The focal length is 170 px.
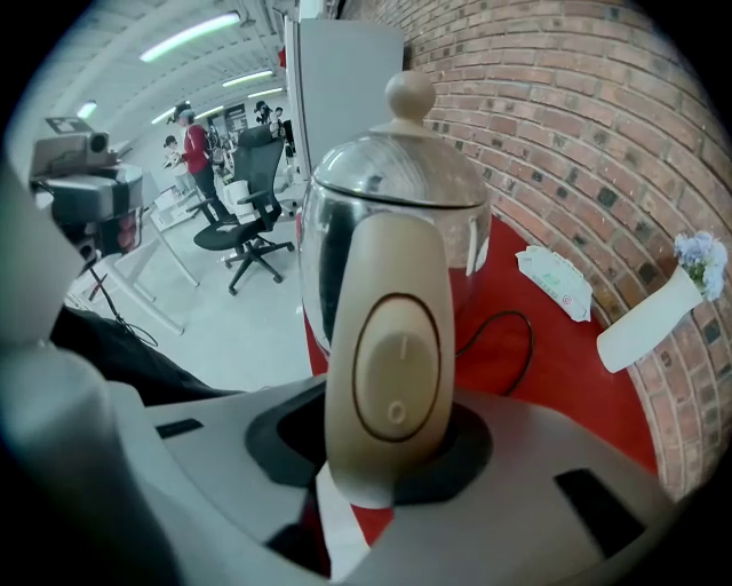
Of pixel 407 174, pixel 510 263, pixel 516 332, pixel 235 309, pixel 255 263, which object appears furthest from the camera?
pixel 255 263

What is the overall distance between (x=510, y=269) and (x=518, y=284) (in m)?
0.04

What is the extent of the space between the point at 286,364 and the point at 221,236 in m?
0.91

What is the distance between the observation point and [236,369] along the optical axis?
32.59 inches

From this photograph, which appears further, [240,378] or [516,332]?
[240,378]

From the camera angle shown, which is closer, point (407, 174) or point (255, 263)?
point (407, 174)

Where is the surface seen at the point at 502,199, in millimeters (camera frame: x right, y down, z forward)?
(443, -286, 442)

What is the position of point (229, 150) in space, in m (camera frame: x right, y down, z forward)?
(-3.431, -3.401, 2.894)

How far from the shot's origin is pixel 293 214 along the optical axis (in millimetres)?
1987

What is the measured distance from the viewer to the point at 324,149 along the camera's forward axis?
750 mm

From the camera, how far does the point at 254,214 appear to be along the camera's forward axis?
38.34 inches

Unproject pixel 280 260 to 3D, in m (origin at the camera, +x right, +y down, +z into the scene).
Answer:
(-0.759, -0.235, 1.409)

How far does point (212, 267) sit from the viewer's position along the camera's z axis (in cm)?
137.6

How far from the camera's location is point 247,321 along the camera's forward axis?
1.03 m

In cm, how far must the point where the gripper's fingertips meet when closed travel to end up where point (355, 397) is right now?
5.7

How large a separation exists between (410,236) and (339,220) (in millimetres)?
36

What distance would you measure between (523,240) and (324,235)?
587 mm

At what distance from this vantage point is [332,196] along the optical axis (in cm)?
7.5

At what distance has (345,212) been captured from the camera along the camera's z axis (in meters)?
0.07

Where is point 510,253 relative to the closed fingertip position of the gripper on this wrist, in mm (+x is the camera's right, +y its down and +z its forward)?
(365, -137, 247)

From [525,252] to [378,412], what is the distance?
45.9 cm

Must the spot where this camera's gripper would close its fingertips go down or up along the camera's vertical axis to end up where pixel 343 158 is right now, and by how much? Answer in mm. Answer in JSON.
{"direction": "up", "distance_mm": 119}

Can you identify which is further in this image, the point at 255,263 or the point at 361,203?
the point at 255,263

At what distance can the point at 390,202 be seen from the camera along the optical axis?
0.225 ft

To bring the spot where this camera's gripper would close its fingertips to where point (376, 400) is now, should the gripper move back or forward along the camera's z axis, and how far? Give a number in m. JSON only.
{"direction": "back", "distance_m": 0.056}

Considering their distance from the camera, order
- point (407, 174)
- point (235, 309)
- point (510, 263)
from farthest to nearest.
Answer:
point (235, 309), point (510, 263), point (407, 174)

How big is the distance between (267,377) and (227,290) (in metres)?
0.86
